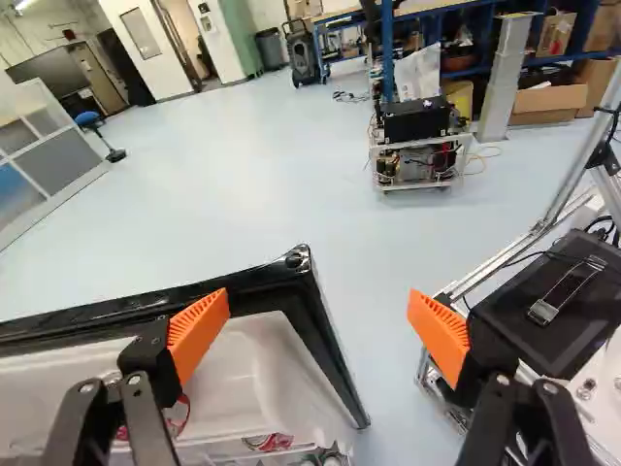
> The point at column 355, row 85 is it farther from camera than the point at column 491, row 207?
yes
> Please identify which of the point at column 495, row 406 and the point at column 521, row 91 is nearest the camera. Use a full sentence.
Between the point at column 521, row 91 and the point at column 495, row 406, the nearer to the camera turns out to be the point at column 495, row 406.
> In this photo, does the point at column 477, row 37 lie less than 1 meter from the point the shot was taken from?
no
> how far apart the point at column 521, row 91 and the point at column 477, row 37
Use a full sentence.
Measured in 3D, the distance from the point at column 521, row 91 to the point at column 477, row 37 is 0.55 meters.
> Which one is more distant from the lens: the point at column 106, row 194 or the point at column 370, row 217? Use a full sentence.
Of the point at column 106, row 194 and the point at column 370, row 217, the one farther from the camera is the point at column 106, row 194.
